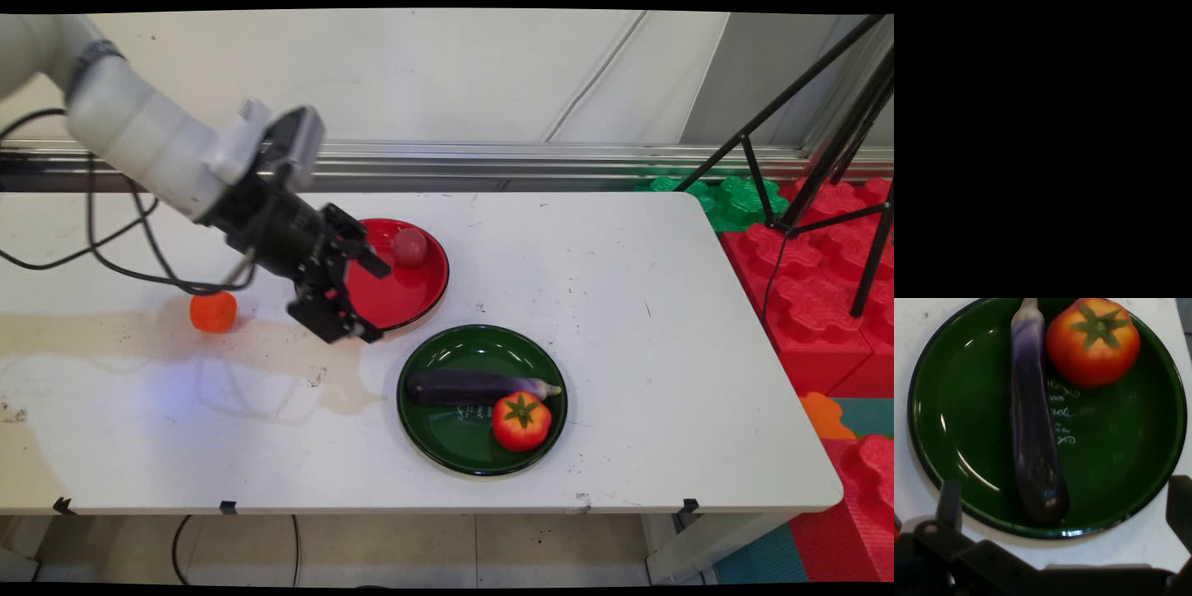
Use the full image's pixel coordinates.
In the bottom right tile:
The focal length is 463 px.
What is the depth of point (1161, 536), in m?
0.366
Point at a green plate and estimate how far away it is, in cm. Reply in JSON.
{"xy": [961, 395], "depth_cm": 41.6}
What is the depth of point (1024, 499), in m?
0.345
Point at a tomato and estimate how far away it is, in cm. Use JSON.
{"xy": [1092, 342], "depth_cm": 36.7}
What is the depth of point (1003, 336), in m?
0.439
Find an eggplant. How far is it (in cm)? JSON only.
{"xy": [1034, 419], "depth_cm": 36.8}
